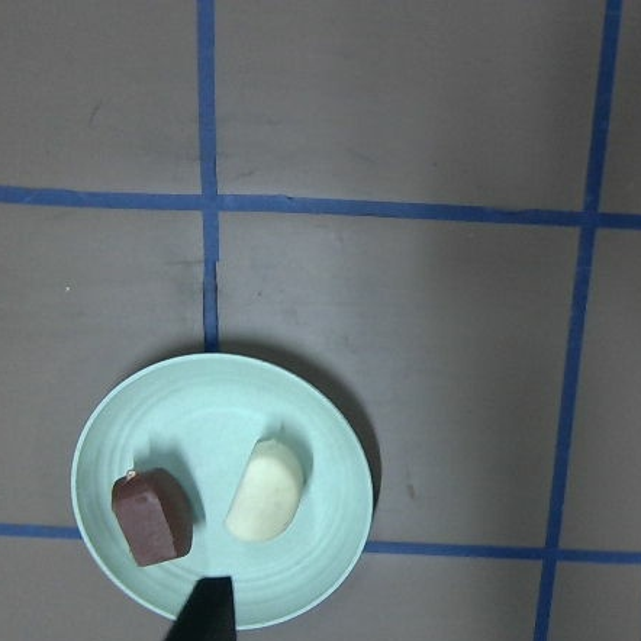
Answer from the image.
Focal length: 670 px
To put a marker next to the brown bun at (150, 518) on the side farthest from the cream bun at (266, 489), should it go on the right or left of the brown bun at (150, 518) in the photo? left
Quick one: tapping the brown bun at (150, 518) to move it farther from the cream bun at (266, 489). left or right side, as seen in the image? right
